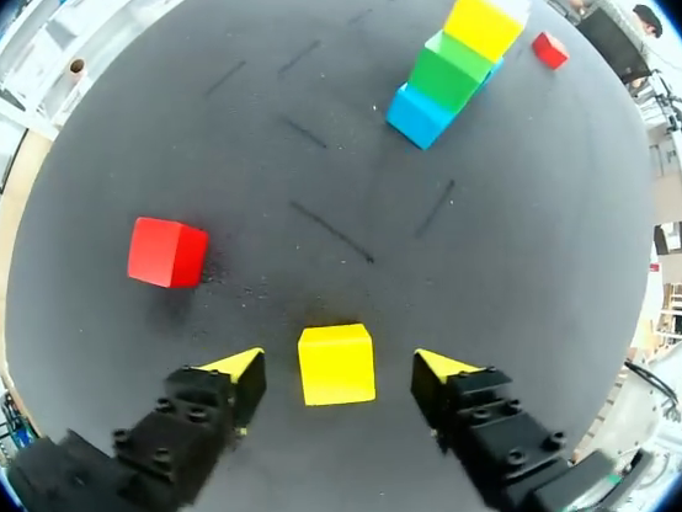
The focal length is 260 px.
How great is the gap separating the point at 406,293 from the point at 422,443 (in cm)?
10.2

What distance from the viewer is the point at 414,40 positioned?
14.6cm

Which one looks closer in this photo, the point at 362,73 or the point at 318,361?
the point at 318,361

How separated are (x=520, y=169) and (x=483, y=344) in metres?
0.121

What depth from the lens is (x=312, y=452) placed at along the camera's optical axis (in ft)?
0.406

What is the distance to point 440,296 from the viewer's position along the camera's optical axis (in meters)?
0.134

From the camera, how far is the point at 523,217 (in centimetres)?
14.0

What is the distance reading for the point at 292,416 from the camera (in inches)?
4.92

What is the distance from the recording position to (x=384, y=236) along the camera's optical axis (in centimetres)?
13.4

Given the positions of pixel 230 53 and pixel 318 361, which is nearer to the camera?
pixel 318 361

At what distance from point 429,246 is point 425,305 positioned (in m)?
0.032

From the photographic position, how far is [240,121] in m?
0.133

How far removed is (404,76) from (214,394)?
0.652 ft

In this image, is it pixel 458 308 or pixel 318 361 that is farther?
pixel 458 308

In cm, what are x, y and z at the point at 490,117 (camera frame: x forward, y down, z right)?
(14.4, -9.9, 10.8)

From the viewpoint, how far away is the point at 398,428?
0.128 meters

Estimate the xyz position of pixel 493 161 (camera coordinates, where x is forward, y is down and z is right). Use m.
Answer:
(0.141, -0.062, 0.100)

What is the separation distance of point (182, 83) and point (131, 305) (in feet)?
0.528

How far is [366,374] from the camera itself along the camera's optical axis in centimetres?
10.0

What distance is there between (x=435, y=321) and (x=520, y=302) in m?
0.064

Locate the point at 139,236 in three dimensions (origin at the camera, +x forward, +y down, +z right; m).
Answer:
(0.097, -0.009, -0.096)
